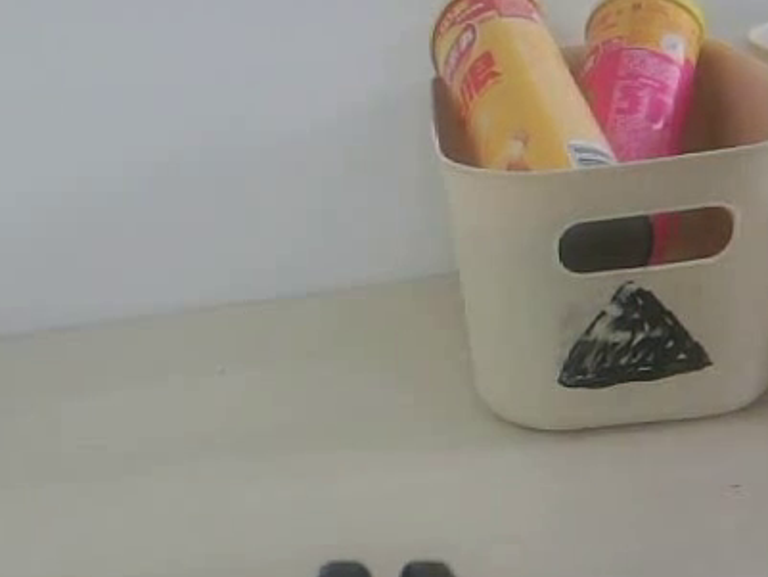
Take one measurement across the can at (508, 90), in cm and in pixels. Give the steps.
Real size ≈ 6.0 cm
Opposite edges: (462, 114), (565, 63)
Size in pixels = √((565 - 462)² + (114 - 63)²) = 115 px
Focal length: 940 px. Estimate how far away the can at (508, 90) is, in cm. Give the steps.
Distance = focal length · real size / size in pixels = 940 · 6.0 / 115 = 49.0 cm
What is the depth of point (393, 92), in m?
0.606
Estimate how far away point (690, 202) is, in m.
0.407
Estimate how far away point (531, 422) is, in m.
0.489
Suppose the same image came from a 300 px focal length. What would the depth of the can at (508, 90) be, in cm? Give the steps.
Distance = focal length · real size / size in pixels = 300 · 6.0 / 115 = 15.7 cm
